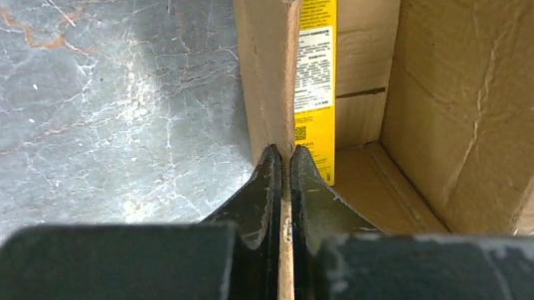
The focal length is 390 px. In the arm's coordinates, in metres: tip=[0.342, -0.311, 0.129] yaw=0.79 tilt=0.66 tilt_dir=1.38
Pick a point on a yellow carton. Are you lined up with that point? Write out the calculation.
Yellow carton: at (316, 67)
Where the gripper would land if it went straight down: (181, 58)
Gap right in the image ≈ 0.062 m
Gap up in the image ≈ -0.001 m
Image right, in the arm's axes = (cos(yaw), sin(yaw)) = (cos(0.79), sin(0.79)) = (0.704, 0.710)
Image up, in the arm's axes = (-sin(yaw), cos(yaw)) = (-0.710, 0.704)
Move = gap right * image right + gap up * image up = 0.062 * (0.704, 0.710) + (-0.001) * (-0.710, 0.704) = (0.044, 0.043) m
New position = tip + move = (0.342, -0.311) + (0.044, 0.043) = (0.386, -0.268) m
Distance to move = sqrt(0.044^2 + 0.043^2) = 0.062 m
Lined up (within 0.02 m)? 0.062 >= 0.02, so no
